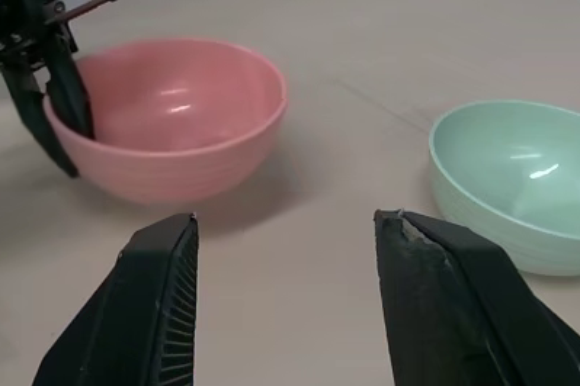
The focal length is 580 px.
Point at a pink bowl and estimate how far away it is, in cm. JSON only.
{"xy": [189, 109], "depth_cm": 37.9}
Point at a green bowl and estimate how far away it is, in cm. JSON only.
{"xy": [541, 179], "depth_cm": 35.4}
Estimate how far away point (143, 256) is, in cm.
7.7
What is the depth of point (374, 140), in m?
0.40
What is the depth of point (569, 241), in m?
0.27
